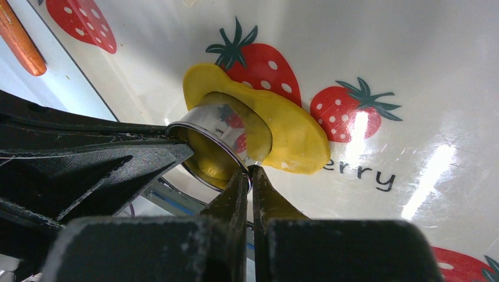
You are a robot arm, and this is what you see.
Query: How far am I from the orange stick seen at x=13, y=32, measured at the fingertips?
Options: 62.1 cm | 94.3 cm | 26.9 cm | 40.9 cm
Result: 26.9 cm
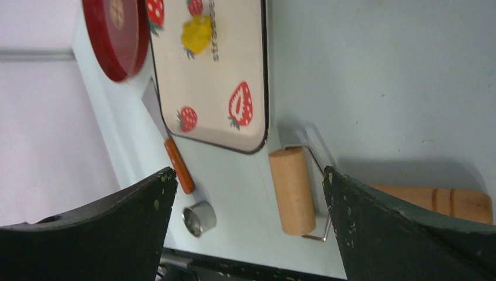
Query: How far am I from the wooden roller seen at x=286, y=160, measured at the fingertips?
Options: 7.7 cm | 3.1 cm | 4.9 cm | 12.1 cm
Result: 12.1 cm
